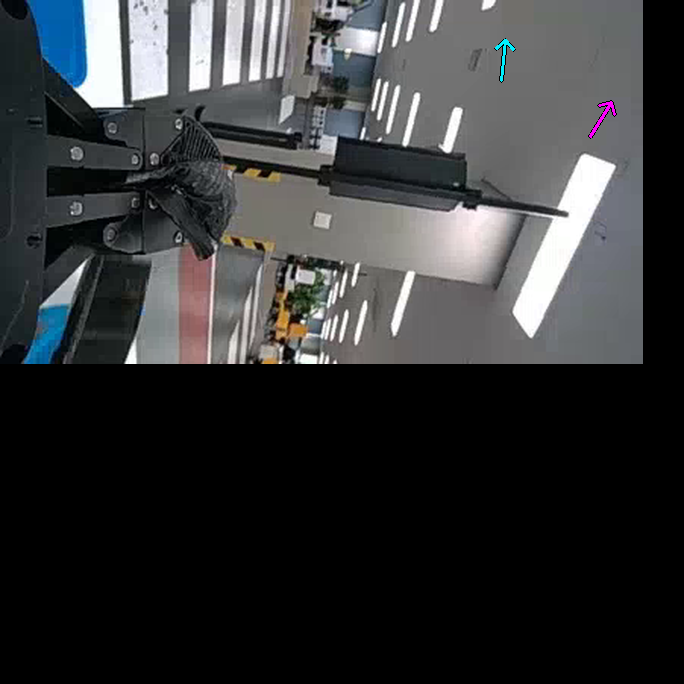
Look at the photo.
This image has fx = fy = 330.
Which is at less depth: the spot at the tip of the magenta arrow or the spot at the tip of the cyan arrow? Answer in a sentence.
The closer one is the spot at the tip of the magenta arrow.
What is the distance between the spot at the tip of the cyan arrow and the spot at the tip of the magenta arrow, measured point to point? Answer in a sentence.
That's roughly 1.73 metres.
